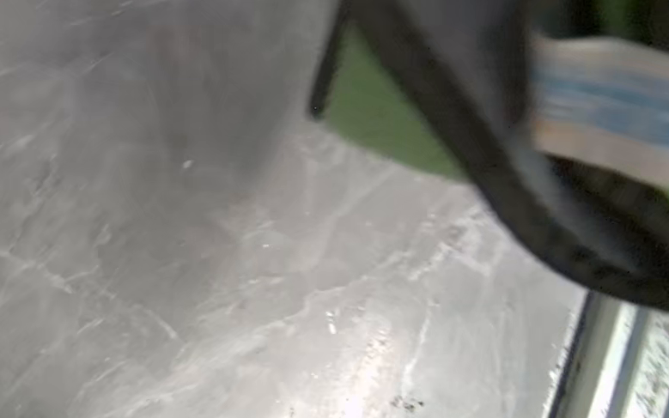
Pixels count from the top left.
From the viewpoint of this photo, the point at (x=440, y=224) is 0.37 metres away.
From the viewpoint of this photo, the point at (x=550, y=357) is 0.37 metres away.
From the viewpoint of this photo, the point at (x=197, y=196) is 0.32 metres away.
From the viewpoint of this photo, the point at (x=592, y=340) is 0.39 metres away.
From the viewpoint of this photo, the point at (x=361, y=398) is 0.32 metres away.
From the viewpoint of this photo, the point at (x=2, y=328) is 0.25 metres away.
